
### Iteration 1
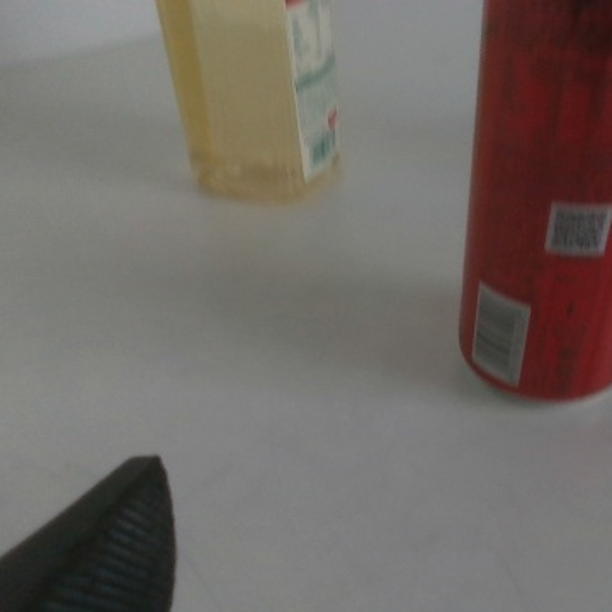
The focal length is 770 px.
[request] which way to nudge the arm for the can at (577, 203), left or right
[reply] Right, judging by the image.

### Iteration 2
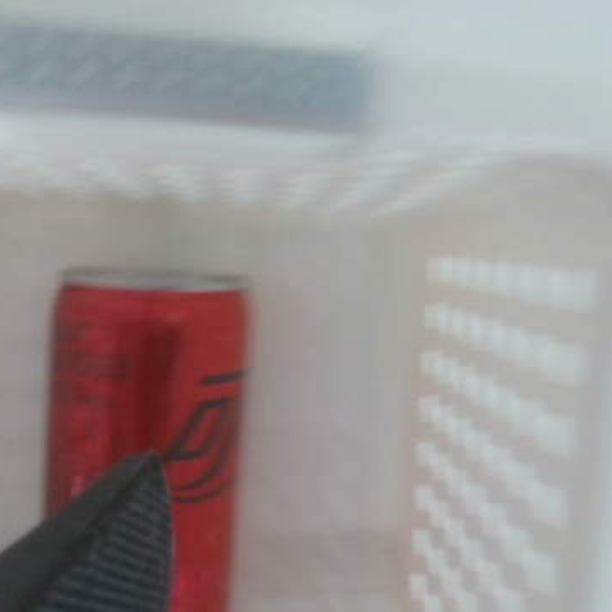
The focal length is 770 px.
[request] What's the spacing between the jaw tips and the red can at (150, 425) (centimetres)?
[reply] Around 11.8 centimetres, I'd say.

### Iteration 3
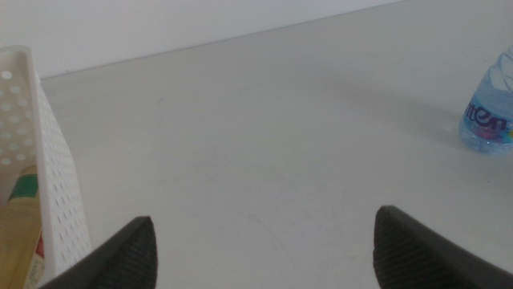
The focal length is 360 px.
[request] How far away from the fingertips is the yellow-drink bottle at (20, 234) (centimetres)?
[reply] That's about 26.9 centimetres.

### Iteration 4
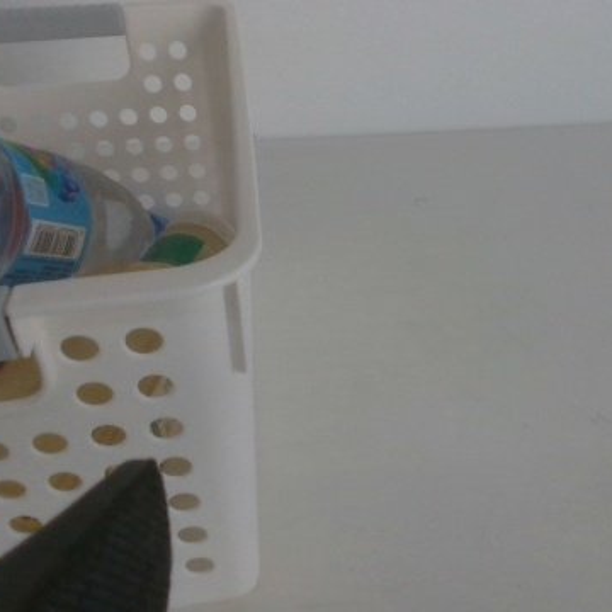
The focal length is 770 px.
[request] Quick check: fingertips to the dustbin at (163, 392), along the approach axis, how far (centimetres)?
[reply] Looks like 8.0 centimetres.
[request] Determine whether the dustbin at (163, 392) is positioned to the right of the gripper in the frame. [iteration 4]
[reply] No.
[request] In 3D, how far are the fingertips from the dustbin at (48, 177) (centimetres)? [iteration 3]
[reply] The dustbin at (48, 177) is 18.3 centimetres away.
